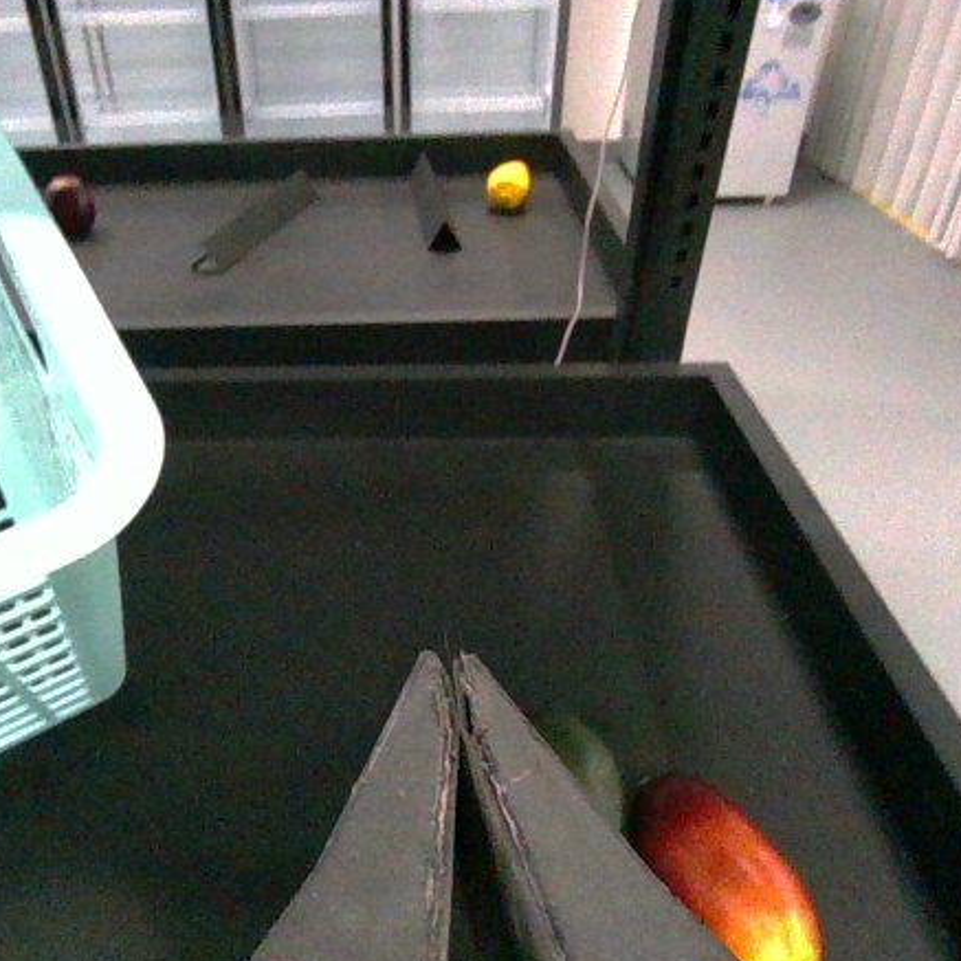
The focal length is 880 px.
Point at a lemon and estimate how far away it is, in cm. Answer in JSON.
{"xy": [509, 183], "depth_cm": 136.3}
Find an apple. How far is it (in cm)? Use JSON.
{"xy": [728, 887], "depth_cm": 43.8}
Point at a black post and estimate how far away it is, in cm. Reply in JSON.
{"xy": [689, 150], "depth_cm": 72.8}
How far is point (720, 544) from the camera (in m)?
0.733
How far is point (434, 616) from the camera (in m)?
0.670
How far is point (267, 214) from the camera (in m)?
1.358
